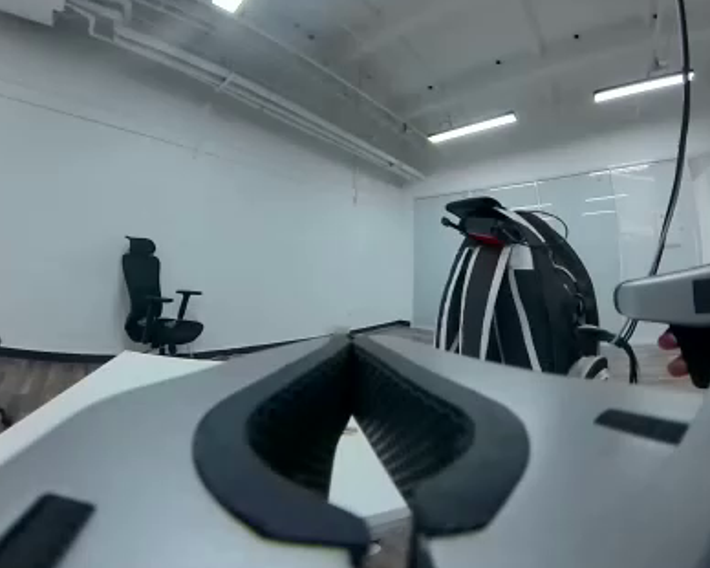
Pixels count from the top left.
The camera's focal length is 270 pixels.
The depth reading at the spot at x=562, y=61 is 2.3 m.
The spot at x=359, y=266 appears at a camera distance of 4.3 m.
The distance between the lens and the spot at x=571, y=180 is 3.2 m.
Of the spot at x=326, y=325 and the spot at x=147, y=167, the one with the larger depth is the spot at x=326, y=325.
